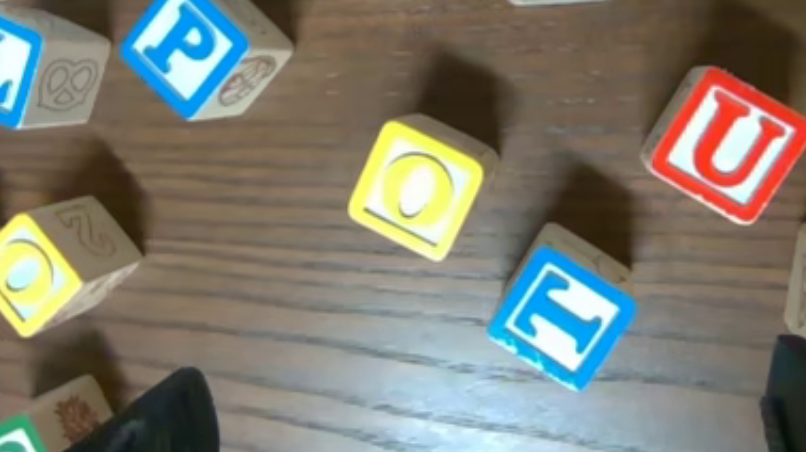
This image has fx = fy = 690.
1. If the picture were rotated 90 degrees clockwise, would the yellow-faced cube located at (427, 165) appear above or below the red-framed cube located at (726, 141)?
Above
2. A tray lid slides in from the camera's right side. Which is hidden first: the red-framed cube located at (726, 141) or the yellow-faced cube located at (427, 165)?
The red-framed cube
